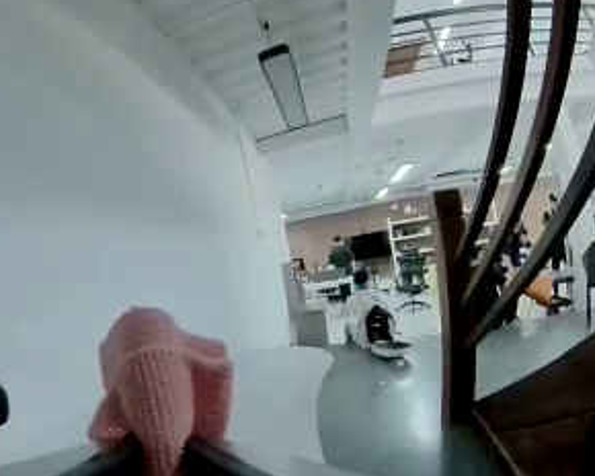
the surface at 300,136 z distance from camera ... 3.93 m.
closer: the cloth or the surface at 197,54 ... The cloth.
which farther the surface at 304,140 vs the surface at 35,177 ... The surface at 304,140.
